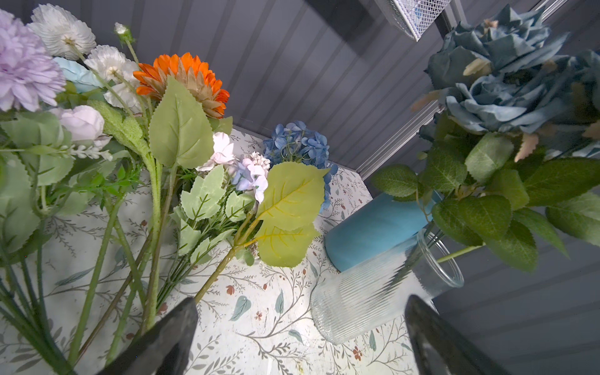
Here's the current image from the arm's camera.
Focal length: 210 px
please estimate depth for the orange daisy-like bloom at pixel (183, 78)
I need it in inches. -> 10.3 inches
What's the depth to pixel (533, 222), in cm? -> 16.4 centimeters
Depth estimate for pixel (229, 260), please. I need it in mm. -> 248 millimeters
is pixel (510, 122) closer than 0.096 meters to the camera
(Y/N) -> N
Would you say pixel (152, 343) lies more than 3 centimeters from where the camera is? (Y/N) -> Y
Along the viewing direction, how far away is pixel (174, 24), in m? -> 0.353 meters
